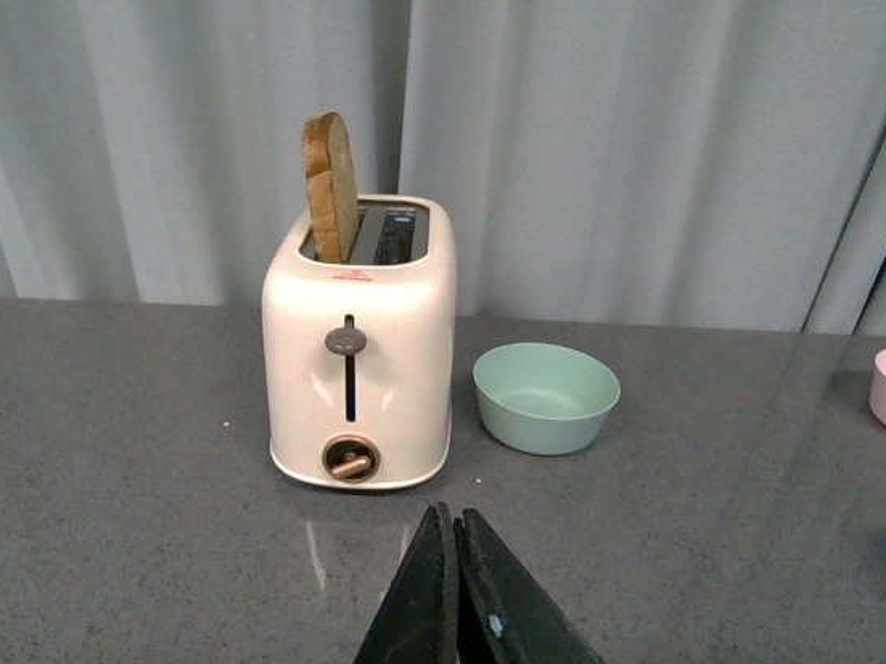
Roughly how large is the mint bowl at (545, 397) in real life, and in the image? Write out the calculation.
True span ≈ 11.4 cm
Edge pixels: (478, 398), (618, 398)
Apparent span = 618 - 478 = 140 px
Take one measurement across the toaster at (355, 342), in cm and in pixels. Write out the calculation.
True span ≈ 12.1 cm
Edge pixels: (264, 342), (452, 342)
Apparent span = 452 - 264 = 188 px
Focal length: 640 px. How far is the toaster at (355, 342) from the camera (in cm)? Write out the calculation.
Distance = focal length * true span / apparent span = 640 * 12.1 / 188 = 41.2 cm
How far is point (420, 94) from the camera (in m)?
0.580
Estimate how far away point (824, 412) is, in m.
0.583
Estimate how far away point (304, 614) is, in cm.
37.9
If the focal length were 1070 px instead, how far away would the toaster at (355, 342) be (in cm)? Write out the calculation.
Distance = focal length * true span / apparent span = 1070 * 12.1 / 188 = 68.9 cm
